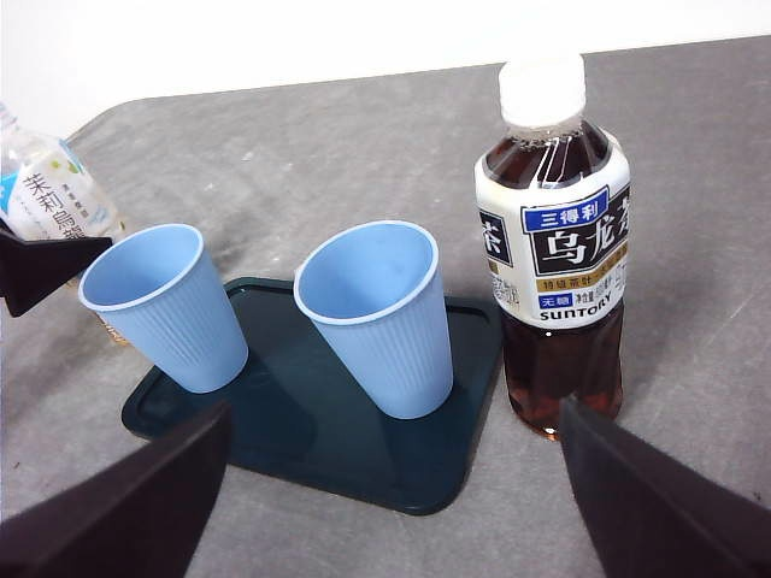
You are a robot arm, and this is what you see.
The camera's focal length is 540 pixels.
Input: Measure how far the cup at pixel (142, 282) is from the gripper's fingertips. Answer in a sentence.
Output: Right now, the cup at pixel (142, 282) is 12.3 inches from the gripper tips.
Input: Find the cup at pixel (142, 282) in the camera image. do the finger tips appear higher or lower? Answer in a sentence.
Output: In the camera image, the finger tips appear lower than the cup at pixel (142, 282).
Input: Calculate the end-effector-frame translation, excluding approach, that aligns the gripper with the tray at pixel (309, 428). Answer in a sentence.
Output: Pointing the fingers straight at the tray calls for a shift of 2.3 inches left and 5.7 inches down.
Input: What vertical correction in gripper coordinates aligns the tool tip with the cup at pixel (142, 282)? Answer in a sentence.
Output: The up/down offset of the cup at pixel (142, 282) from the tool axis, in the end effector's frame, is 2.4 inches down.
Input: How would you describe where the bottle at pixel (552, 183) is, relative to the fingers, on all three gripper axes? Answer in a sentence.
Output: My fingers reach the bottle at pixel (552, 183) once I move 2.3 inches right, 1.4 inches up and 3.9 inches forward.
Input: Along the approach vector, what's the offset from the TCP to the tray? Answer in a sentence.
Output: The forward distance from the fingertips along the gripper's axis to the tray is 7.8 inches.
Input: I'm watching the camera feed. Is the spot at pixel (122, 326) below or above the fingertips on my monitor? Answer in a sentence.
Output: In the image, the spot at pixel (122, 326) is above the fingertips.
